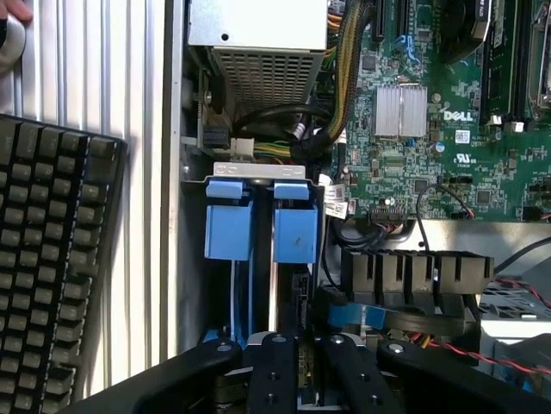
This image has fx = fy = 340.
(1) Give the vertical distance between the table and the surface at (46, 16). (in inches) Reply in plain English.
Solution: The surface at (46, 16) is 0.0 in above the table.
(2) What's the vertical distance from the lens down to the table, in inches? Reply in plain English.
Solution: The lens's height over the table is 12.7 in.
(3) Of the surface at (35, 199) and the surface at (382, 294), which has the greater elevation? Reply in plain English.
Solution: The one that's higher is the surface at (382, 294).
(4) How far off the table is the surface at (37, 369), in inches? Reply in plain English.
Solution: Relative to the table, the height of the surface at (37, 369) is 1.6 in.
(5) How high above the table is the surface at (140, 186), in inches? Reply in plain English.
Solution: Relative to the table, the height of the surface at (140, 186) is 0.0 in.
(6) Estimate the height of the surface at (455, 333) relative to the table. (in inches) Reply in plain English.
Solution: Relative to the table, the height of the surface at (455, 333) is 4.3 in.
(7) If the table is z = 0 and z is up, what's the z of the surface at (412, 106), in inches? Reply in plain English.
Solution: The surface at (412, 106) is 0.9 in above the table.
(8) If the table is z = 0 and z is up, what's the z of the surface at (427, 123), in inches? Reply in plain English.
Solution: Measured up from the table, the surface at (427, 123) is at 0.6 in.
